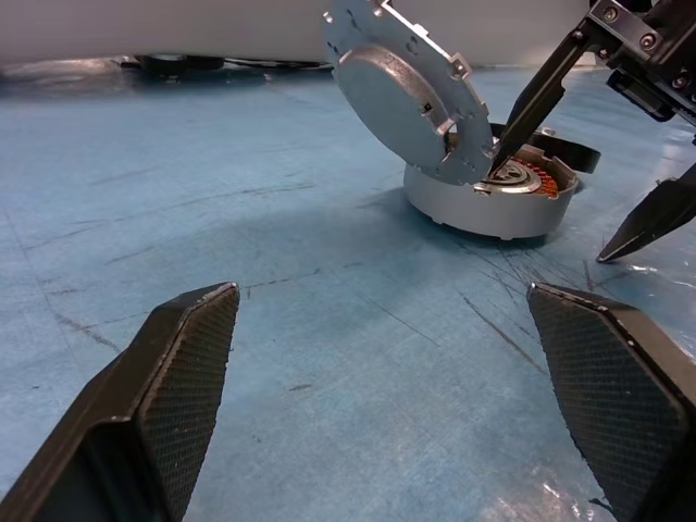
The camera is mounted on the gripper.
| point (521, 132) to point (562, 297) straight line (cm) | 13.8 |
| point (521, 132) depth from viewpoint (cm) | 20.2 |
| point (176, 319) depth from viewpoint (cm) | 7.7 |
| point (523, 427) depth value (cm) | 13.1 |
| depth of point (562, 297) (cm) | 9.0 |
